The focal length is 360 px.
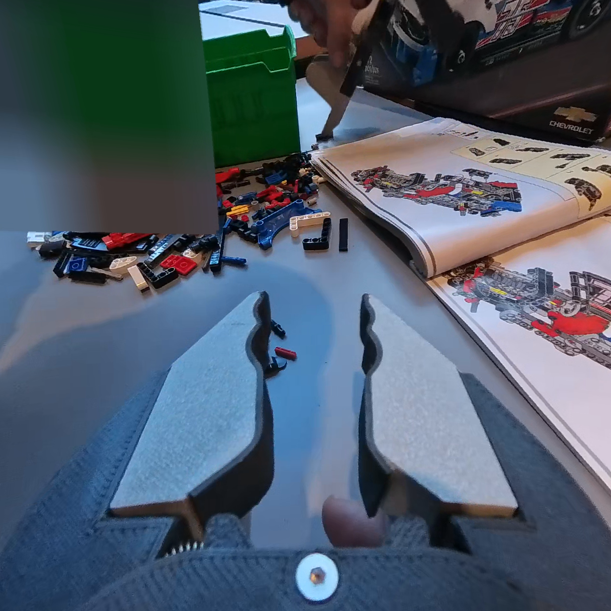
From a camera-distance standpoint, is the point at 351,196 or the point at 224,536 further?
the point at 351,196

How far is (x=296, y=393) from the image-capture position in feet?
0.718

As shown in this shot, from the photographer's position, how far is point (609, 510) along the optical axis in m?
0.150

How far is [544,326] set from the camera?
221 millimetres

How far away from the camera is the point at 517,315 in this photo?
23.0 centimetres

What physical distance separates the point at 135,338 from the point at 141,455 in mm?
229

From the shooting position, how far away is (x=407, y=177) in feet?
1.184

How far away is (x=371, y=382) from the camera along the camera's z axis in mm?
91

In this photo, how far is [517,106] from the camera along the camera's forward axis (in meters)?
0.434

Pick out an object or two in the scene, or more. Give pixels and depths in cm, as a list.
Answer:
- grey worktop (28, 389): 25.5 cm
- green bin (254, 100): 42.0 cm
- instruction booklet (535, 257): 26.7 cm

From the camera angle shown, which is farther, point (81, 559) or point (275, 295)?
point (275, 295)

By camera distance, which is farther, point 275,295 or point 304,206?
point 304,206

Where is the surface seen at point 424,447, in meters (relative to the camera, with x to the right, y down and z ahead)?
(0.025, 0.029, 0.071)

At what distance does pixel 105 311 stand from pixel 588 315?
358 millimetres

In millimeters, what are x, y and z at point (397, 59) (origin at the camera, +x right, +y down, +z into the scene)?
(136, -359, 549)

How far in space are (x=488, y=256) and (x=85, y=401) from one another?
311 millimetres

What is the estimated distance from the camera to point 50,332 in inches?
11.66

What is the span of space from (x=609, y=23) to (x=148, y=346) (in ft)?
1.616
